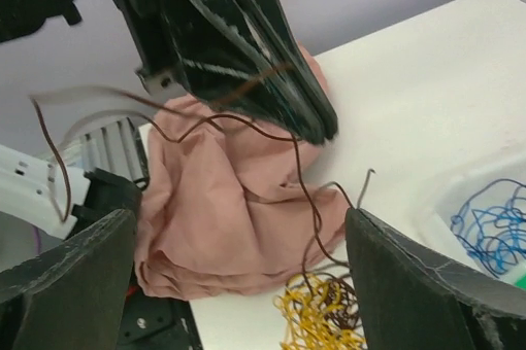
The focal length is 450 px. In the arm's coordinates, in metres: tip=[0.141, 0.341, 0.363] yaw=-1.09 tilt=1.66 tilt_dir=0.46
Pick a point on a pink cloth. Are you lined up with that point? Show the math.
Pink cloth: at (224, 223)
Going straight down, the gripper lands: below the image
Error right in the image ≈ -0.089 m
Error up in the image ≈ 0.239 m
Image right, in the arm's axes = (cos(yaw), sin(yaw)) = (cos(-1.09), sin(-1.09)) = (0.462, -0.887)
Image up, in the arm's axes = (-sin(yaw), cos(yaw)) = (0.887, 0.462)
Move = error right × image right + error up × image up = -0.089 × (0.462, -0.887) + 0.239 × (0.887, 0.462) = (0.171, 0.189) m
Goal = tip + move = (0.141, 0.341) + (0.171, 0.189) = (0.312, 0.530) m
Distance to move = √(0.171² + 0.189²) = 0.255 m
Lined up (within 0.02 m)? 0.255 ≥ 0.02, so no
